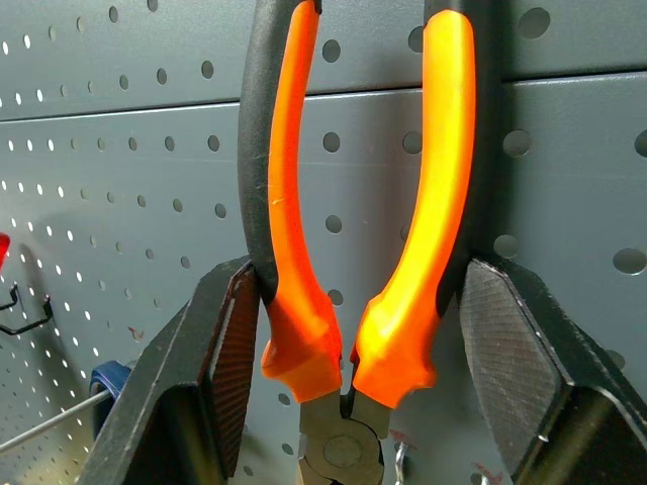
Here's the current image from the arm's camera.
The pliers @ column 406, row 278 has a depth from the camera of 3.3 inches.
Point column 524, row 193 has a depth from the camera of 3.6 inches.
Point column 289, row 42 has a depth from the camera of 2.9 inches.
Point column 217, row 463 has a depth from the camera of 2.6 inches.
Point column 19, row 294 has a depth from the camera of 10.6 inches.
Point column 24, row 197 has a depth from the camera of 9.1 inches.
